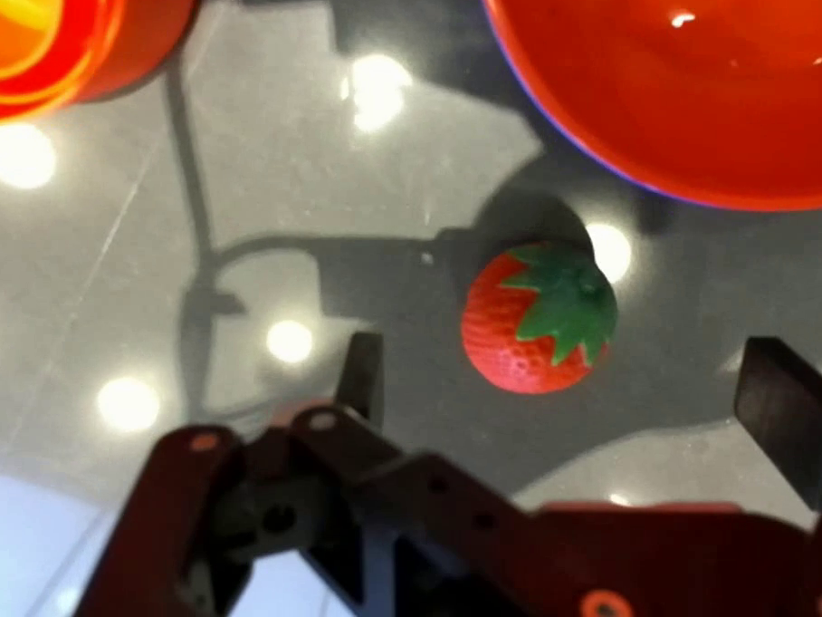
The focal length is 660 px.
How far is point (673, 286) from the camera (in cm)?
21.6
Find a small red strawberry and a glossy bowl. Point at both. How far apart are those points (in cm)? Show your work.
Small red strawberry: at (540, 314), depth ≈ 17.6 cm
Glossy bowl: at (778, 88), depth ≈ 17.9 cm
Gap in the image plane ≈ 8.9 cm
Depth gap = 17.9 - 17.6 = 0.3 cm
Distance = sqrt(gap in the image plane^2 + depth gap^2) = sqrt(8.9^2 + 0.3^2) = 8.9 cm
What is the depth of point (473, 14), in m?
0.186
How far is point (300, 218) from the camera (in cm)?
21.6
